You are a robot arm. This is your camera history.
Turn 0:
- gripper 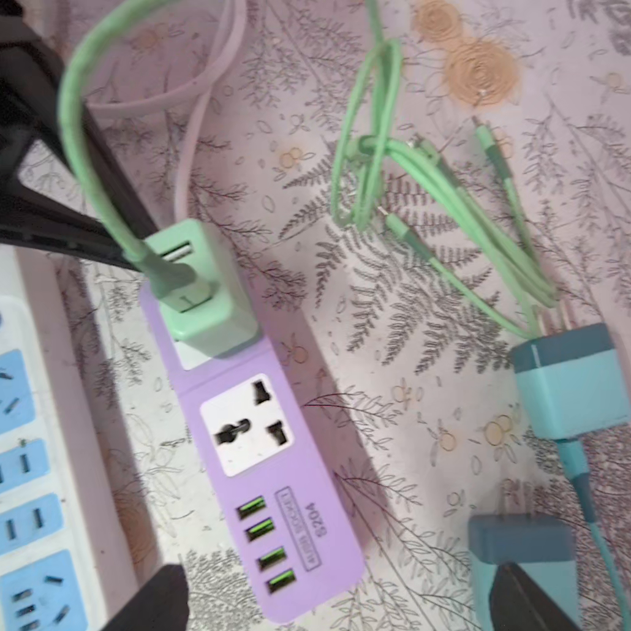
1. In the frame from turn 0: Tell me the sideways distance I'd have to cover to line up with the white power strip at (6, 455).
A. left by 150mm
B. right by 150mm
A.
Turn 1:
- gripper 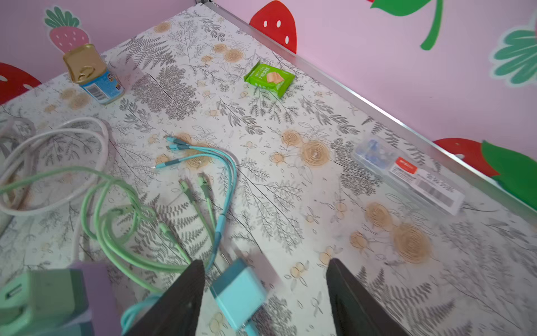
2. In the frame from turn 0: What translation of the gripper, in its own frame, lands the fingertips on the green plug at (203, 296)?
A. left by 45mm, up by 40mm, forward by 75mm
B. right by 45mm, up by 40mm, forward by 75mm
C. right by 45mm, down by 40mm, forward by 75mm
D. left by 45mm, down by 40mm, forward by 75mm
A.
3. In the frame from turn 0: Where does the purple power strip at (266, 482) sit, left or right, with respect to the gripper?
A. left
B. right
A.
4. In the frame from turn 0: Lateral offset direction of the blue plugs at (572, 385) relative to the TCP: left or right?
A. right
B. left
A.
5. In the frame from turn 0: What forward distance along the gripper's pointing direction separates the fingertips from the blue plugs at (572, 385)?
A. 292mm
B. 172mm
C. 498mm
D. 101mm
D.
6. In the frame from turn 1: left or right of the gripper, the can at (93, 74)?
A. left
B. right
A.
